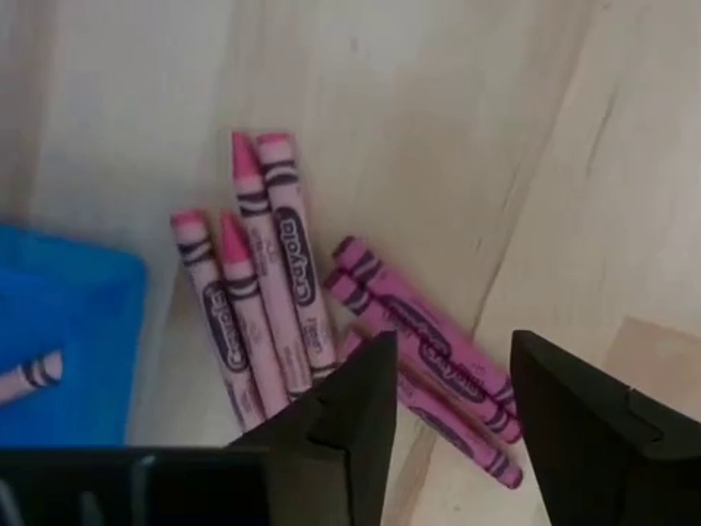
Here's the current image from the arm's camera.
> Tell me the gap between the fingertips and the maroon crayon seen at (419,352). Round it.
Approximately 4cm.
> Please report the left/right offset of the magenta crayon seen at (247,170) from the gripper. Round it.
6cm to the left.
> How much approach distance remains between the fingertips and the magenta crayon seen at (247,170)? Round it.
Approximately 3cm.
